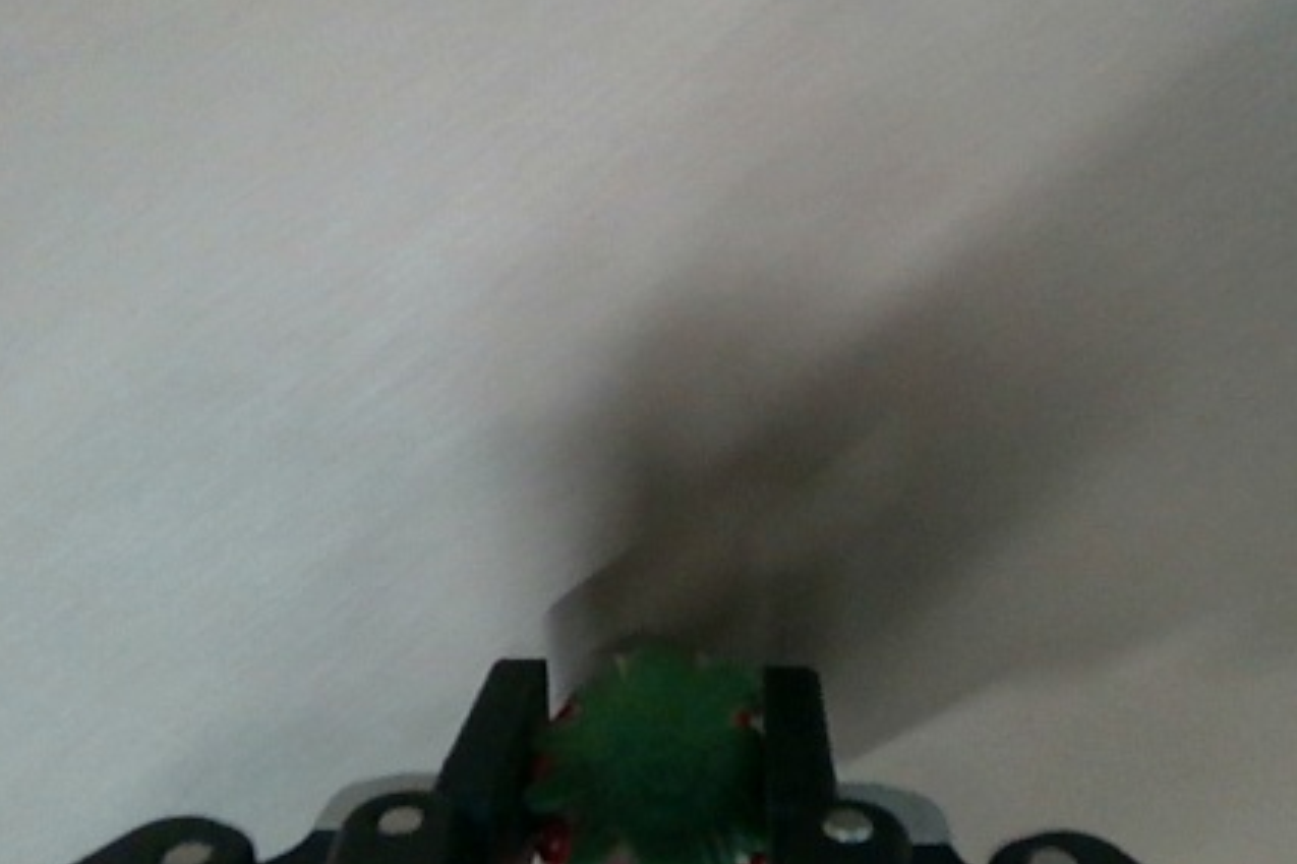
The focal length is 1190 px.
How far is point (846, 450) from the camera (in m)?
0.147
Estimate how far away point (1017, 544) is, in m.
0.147
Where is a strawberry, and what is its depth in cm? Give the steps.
Position in the image: (645, 825)
Endpoints: (532, 784), (764, 784)
Apparent span = 764 − 532 = 232 px
Physical span ≈ 2.6 cm
Distance from the camera = focal length × physical span ÷ apparent span = 1190 × 2.6 ÷ 232 = 13.3 cm
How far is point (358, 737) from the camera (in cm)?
16.9
